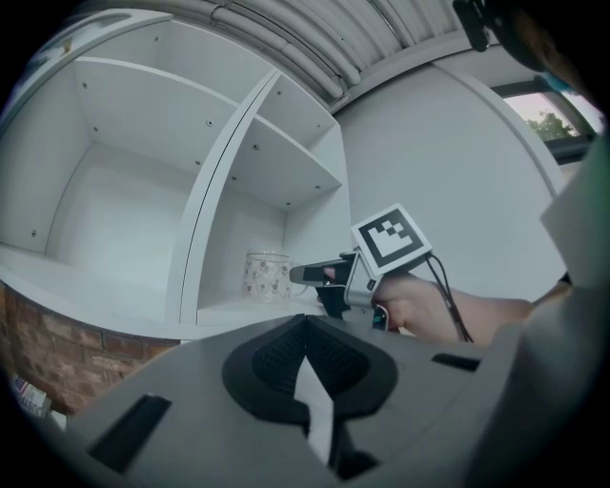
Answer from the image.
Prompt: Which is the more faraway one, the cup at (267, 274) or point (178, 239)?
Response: The cup at (267, 274)

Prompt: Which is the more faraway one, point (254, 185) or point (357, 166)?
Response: Point (357, 166)

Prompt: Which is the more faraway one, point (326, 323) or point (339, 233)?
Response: Point (339, 233)

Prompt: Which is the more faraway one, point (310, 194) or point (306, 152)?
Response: Point (310, 194)

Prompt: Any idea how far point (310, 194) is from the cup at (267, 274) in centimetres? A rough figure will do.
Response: Approx. 28 centimetres

